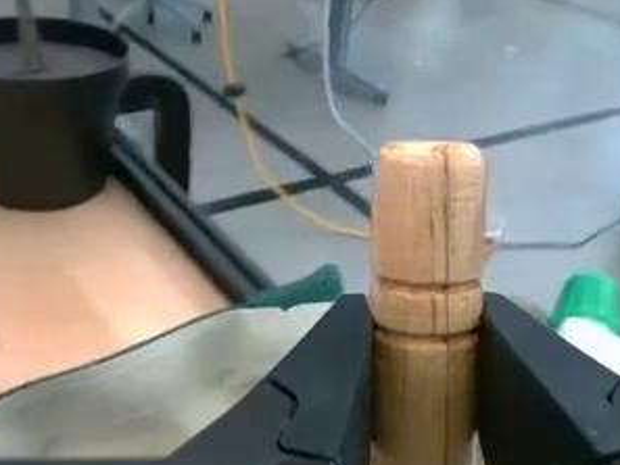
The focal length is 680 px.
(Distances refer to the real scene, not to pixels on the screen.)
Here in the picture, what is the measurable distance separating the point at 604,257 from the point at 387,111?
1.154m

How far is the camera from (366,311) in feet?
0.317

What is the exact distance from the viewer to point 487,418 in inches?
3.51

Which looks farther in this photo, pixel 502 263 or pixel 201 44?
pixel 201 44

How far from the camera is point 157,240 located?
0.436 meters

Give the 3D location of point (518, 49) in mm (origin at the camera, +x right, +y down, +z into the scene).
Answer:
(1227, -1075, 3824)

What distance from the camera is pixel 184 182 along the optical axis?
0.608 metres

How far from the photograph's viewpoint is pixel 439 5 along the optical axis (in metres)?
4.429

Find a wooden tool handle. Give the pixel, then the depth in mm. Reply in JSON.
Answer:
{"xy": [428, 274], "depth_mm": 93}

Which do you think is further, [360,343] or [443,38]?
[443,38]

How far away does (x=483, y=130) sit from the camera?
2.781 meters

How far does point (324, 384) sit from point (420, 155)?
3.7 centimetres

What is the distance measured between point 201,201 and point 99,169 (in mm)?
1619

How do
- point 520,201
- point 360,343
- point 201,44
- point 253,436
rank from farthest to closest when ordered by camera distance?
point 201,44
point 520,201
point 360,343
point 253,436

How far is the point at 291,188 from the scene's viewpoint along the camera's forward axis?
2190 mm

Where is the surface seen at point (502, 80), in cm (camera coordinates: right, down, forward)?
(98.3, -77.6, 334.2)

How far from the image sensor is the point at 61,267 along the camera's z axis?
402 millimetres

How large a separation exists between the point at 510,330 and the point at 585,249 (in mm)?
2155
